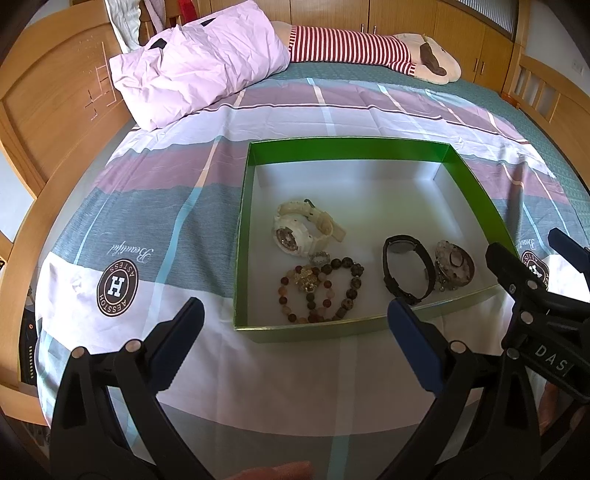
farther from camera: the black watch located at (407, 269) or the pink pillow located at (195, 62)? the pink pillow
Is the shallow green box located at (242, 236) farther from the camera than the white watch located at (301, 230), or is it the other way around? the white watch
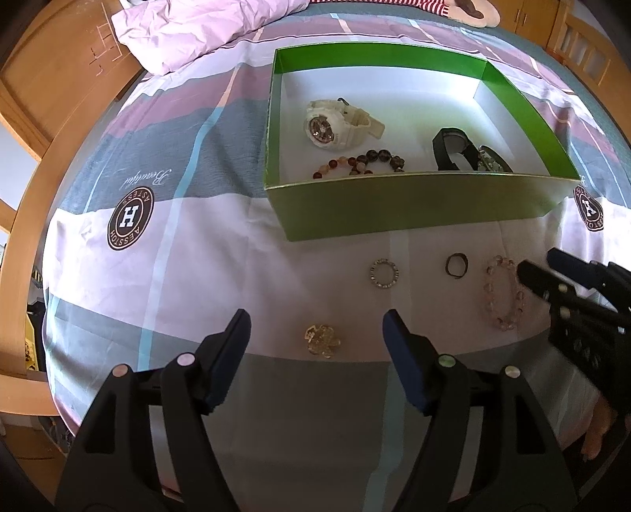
farther from camera: the white watch located at (335, 123) or the gold brooch located at (321, 340)? the white watch
Is the striped sheet located at (197, 244) farther from the camera than the green box located at (414, 205), or is it the other way around? the striped sheet
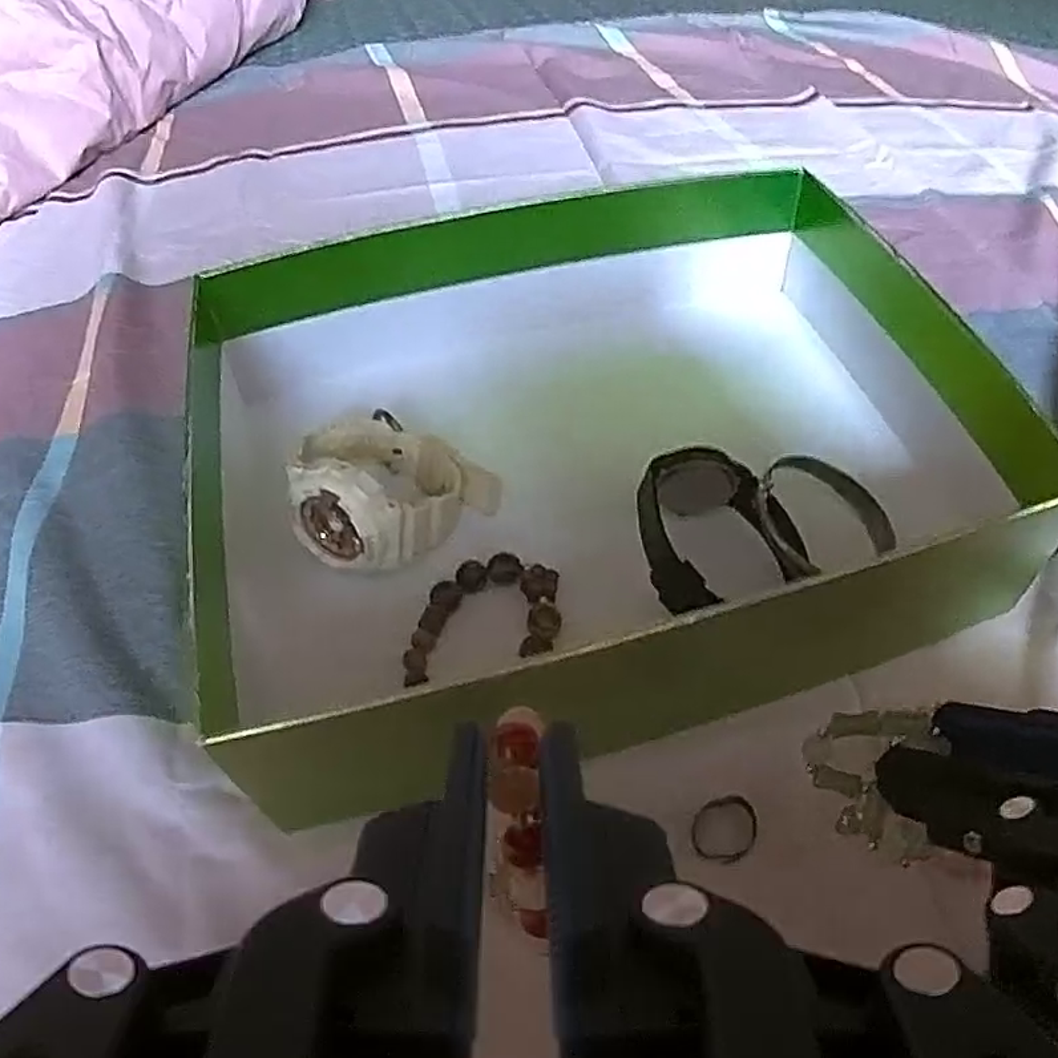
farther from camera: the white watch located at (375, 507) or the pink pillow located at (16, 41)? the pink pillow
